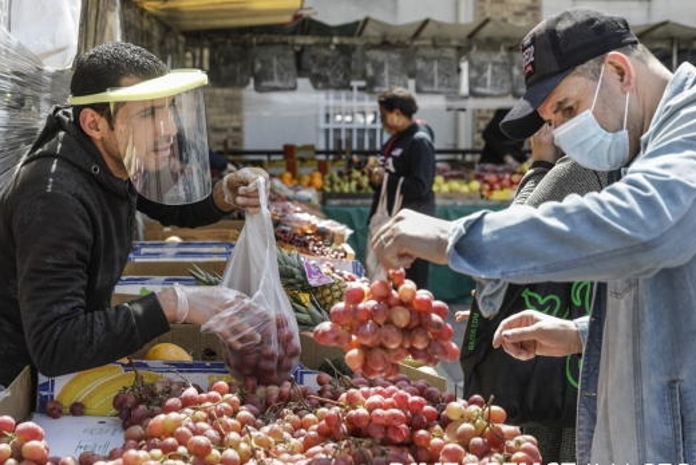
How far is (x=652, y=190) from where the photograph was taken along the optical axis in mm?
1538

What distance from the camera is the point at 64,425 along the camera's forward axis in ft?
8.03

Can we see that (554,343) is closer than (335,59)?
Yes

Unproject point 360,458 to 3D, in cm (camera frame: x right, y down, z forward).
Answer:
(3, 48, 181)

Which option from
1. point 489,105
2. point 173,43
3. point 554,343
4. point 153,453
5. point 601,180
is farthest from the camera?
point 489,105

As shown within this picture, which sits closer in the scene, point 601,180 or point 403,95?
point 601,180

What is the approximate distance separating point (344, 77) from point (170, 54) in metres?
2.36

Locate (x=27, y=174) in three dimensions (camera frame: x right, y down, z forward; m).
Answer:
(-0.92, -0.16, 2.41)

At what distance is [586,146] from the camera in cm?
201

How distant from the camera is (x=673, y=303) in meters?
1.82

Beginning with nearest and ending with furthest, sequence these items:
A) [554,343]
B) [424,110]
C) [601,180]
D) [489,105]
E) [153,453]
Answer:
[153,453] → [554,343] → [601,180] → [489,105] → [424,110]

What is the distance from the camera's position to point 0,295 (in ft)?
8.30

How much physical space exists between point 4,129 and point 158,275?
1628 mm

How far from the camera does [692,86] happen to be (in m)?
1.84

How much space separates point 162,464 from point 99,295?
2.91 ft

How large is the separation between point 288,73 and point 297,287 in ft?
22.2

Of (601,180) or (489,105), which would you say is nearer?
(601,180)

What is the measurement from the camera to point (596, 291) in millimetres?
2108

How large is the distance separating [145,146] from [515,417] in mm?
1950

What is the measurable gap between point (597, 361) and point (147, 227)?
4695 mm

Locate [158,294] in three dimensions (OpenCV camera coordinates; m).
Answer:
(-0.54, 0.18, 2.42)

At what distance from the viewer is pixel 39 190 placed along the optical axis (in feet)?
7.73

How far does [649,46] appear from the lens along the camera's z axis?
432 inches
